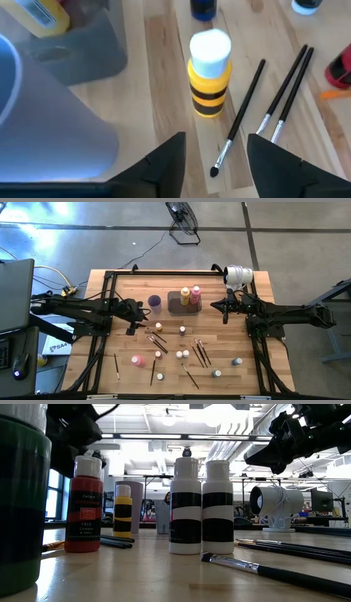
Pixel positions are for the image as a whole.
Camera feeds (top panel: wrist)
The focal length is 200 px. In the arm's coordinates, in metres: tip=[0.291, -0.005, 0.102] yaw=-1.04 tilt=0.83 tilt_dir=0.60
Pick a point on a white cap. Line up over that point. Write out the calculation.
White cap: pixel (210, 74)
Going straight down, the gripper lands at: (217, 175)
Gap right in the picture ≈ -0.003 m
Gap up in the picture ≈ 0.052 m
Picture right, in the arm's axes = (cos(yaw), sin(yaw)) = (cos(-1.04), sin(-1.04)) = (0.506, -0.862)
Picture up, in the arm's axes = (-sin(yaw), cos(yaw)) = (0.862, 0.506)
Move = gap right * picture right + gap up * picture up = -0.003 * (0.506, -0.862) + 0.052 * (0.862, 0.506) = (0.043, 0.029) m
New position = tip + move = (0.291, -0.005) + (0.043, 0.029) = (0.334, 0.024) m
Length of the move = sqrt(0.043^2 + 0.029^2) = 0.052 m
Lined up to begin with (within 0.02 m)? 0.052 >= 0.02, so no
